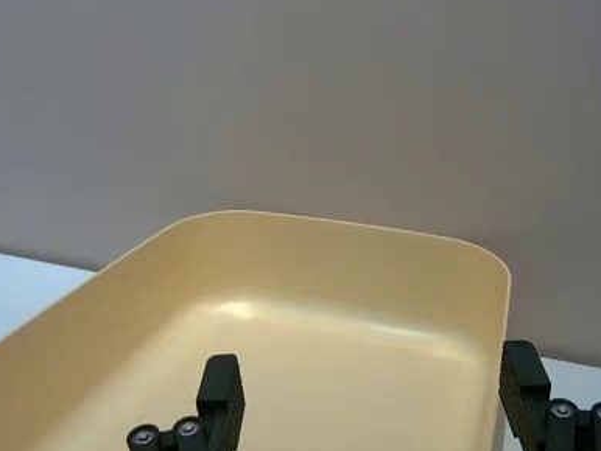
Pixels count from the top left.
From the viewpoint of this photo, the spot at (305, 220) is 45 cm away.
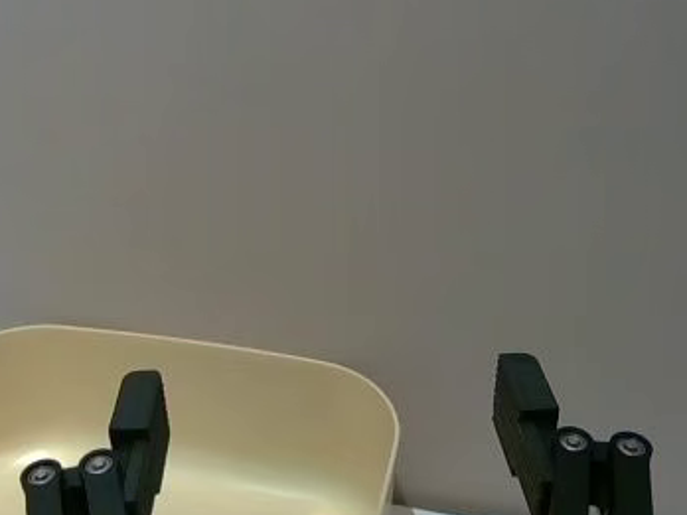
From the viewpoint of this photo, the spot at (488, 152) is 33 cm away.
